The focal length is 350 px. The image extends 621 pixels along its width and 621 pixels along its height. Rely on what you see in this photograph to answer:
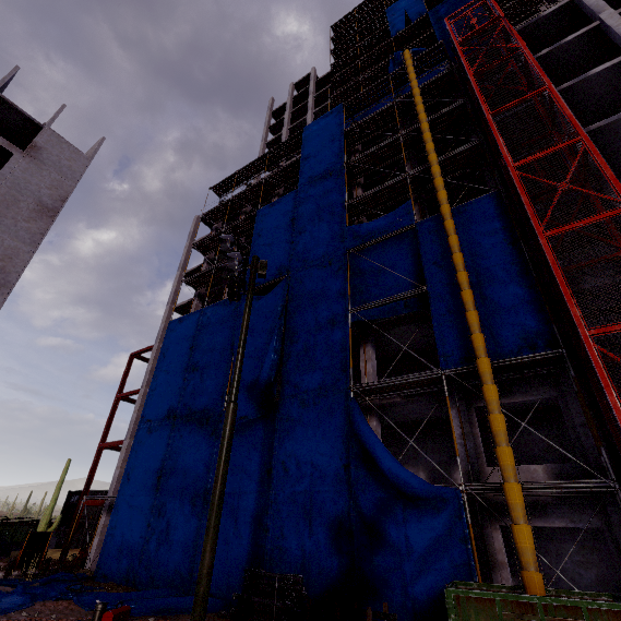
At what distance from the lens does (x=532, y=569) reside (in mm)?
8642

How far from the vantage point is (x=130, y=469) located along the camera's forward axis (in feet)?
71.6

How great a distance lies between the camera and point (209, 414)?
65.8 ft

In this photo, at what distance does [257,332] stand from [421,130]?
50.1 ft

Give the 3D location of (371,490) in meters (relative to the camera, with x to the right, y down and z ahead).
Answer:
(2.25, 6.59, 13.00)

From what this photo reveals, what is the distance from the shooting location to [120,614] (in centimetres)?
751

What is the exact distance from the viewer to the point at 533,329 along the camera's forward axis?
12.4m

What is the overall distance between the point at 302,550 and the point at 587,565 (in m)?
10.6

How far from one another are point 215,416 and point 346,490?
906cm

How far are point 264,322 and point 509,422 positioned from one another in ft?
44.4

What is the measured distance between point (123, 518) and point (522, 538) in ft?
66.4

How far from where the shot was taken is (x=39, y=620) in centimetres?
1136

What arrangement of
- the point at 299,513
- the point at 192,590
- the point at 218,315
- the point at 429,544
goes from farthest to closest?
1. the point at 218,315
2. the point at 192,590
3. the point at 299,513
4. the point at 429,544

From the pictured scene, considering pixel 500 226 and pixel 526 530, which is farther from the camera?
pixel 500 226

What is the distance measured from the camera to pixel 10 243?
26.8 m

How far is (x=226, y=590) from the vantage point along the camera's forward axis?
1459 cm

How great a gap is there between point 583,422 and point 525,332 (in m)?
3.43

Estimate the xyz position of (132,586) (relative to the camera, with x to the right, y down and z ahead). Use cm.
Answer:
(-866, 1344, 1753)

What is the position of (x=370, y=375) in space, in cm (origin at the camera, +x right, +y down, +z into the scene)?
(296, 320, 1725)

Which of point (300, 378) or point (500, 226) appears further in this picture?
point (300, 378)

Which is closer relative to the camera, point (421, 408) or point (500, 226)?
point (500, 226)

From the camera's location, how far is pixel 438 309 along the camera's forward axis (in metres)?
14.8

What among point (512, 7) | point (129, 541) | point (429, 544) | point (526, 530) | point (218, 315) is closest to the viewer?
point (526, 530)
